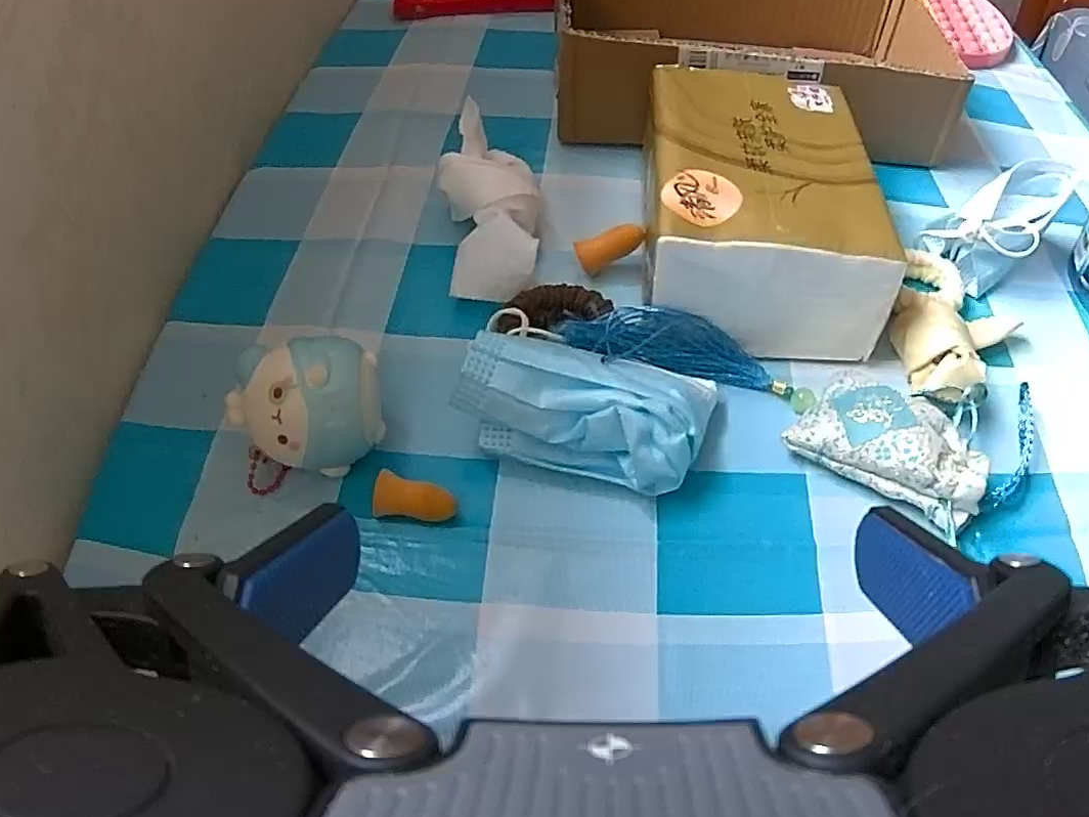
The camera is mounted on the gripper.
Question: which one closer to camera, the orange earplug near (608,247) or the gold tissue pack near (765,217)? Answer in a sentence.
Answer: Looking at the orange earplug near (608,247) and the gold tissue pack near (765,217), the camera sits closer to the gold tissue pack.

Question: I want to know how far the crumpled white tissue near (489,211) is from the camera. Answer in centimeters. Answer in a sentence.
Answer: The z-distance from the camera to the crumpled white tissue near (489,211) is 32.4 cm.

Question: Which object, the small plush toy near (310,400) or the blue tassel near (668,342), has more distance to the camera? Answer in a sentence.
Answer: Between the small plush toy near (310,400) and the blue tassel near (668,342), the one lying at greater depth is the blue tassel.

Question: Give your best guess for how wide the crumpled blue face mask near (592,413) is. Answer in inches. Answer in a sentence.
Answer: Width-wise, the crumpled blue face mask near (592,413) comes in at 1.7 in.

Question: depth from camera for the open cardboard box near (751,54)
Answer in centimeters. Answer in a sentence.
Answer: From the lens, the open cardboard box near (751,54) is about 35.6 cm away.

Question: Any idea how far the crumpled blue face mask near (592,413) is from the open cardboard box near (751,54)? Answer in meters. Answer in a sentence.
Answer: A string stretched from the crumpled blue face mask near (592,413) to the open cardboard box near (751,54) would measure 0.210 m.

